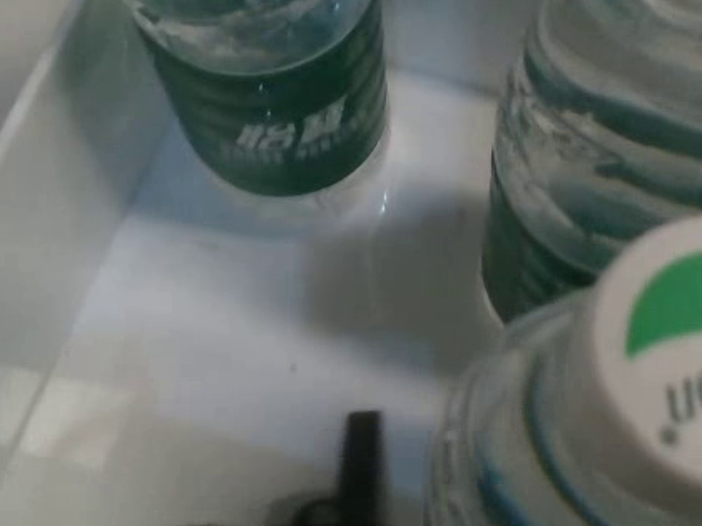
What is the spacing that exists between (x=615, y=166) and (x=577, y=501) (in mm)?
75

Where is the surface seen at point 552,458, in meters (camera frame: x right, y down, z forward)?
(0.025, 0.025, 0.127)

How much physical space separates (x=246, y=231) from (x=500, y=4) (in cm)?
10.3

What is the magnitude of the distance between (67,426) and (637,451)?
223mm

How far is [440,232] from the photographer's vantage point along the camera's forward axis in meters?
0.31

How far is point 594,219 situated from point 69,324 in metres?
0.17

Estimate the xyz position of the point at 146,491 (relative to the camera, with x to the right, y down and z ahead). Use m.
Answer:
(-0.057, 0.065, 0.288)

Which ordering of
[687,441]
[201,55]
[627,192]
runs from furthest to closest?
[201,55] > [627,192] > [687,441]

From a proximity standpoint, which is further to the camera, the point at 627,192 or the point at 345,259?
the point at 345,259

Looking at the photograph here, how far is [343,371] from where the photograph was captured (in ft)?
0.98

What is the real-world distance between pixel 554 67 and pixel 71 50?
0.14 metres

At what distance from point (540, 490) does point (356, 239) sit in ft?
0.62

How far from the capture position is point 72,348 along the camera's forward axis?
306 mm

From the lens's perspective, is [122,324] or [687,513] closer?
[687,513]

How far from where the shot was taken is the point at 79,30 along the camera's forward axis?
0.859 ft

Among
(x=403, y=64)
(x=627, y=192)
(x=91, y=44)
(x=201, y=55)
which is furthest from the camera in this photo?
(x=403, y=64)

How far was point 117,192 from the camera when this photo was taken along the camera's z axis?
1.018ft

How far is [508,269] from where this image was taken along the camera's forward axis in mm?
235

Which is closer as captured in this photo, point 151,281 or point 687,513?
point 687,513

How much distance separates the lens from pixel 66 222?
28.5cm

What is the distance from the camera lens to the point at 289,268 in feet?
1.02

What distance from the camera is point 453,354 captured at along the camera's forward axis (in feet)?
0.98

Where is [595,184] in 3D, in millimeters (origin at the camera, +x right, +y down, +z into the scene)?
(45, -15, 186)
